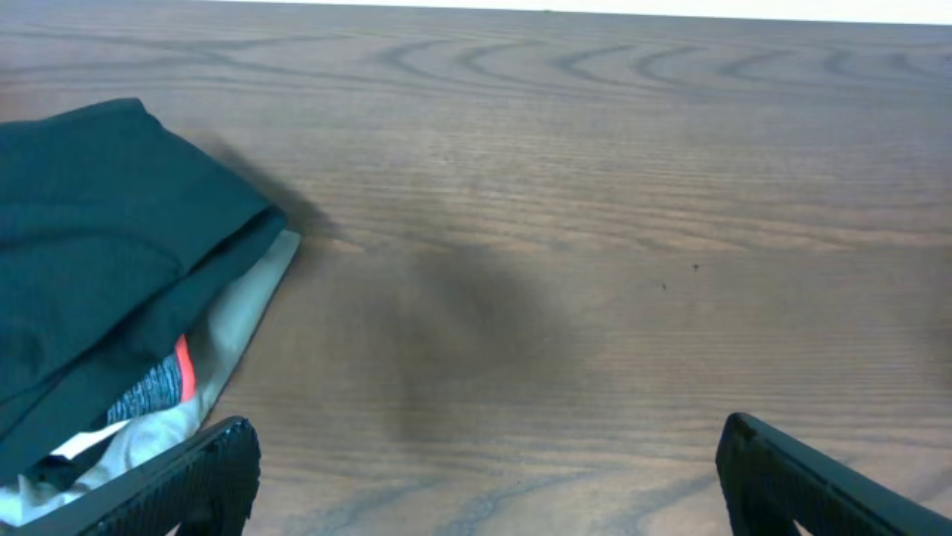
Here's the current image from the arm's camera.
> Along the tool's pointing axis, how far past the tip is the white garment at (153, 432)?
6.0 in
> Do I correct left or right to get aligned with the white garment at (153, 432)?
left
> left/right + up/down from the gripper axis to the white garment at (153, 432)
left: 8.0 in, down: 6.0 in
